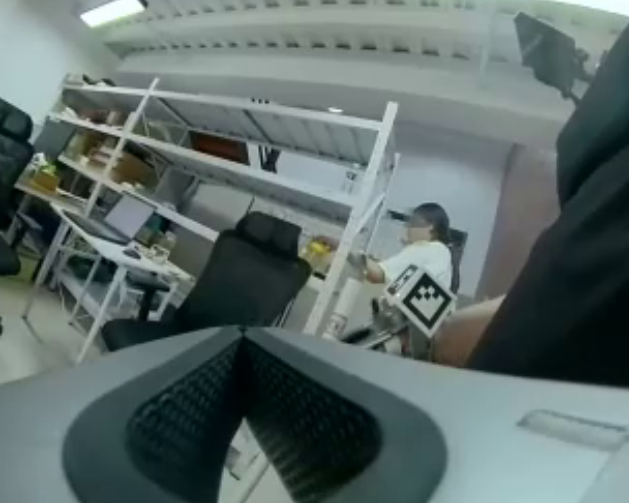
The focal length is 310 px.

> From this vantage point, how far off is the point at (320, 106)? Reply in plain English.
Along the camera's viewing axis, the point at (320, 106) is 2.80 meters out.
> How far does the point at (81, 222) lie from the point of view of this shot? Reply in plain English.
The camera is separated from the point at (81, 222) by 1.35 meters.
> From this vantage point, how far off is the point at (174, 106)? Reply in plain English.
Relative to the camera, the point at (174, 106) sits at a depth of 2.32 meters.
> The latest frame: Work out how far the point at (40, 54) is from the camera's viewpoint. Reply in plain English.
The distance from the camera to the point at (40, 54) comes out to 2.26 meters.
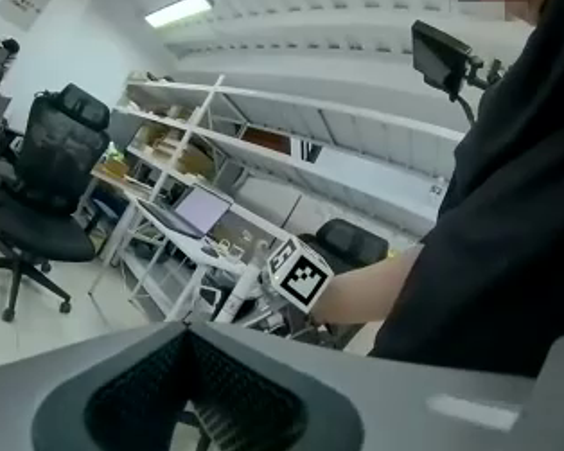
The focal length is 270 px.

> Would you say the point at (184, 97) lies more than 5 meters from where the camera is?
no
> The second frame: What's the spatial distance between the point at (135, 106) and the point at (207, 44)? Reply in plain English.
The point at (207, 44) lies at a distance from the point at (135, 106) of about 1.48 meters.
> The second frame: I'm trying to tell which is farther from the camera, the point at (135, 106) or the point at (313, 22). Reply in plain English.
Comparing the point at (313, 22) and the point at (135, 106), the more distant object is the point at (135, 106).
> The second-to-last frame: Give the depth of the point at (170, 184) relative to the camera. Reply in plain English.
The point at (170, 184) appears at a camera distance of 3.75 meters.
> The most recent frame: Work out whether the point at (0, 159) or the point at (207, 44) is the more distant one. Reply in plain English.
Depth comparison of the point at (0, 159) and the point at (207, 44): the farther is the point at (207, 44).
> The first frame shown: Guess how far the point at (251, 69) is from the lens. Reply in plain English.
The distance from the camera to the point at (251, 69) is 2.67 meters.
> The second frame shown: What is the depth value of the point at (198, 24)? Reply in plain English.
The point at (198, 24) appears at a camera distance of 2.95 meters.
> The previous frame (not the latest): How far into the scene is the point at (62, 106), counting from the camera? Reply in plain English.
Along the camera's viewing axis, the point at (62, 106) is 2.81 meters out.
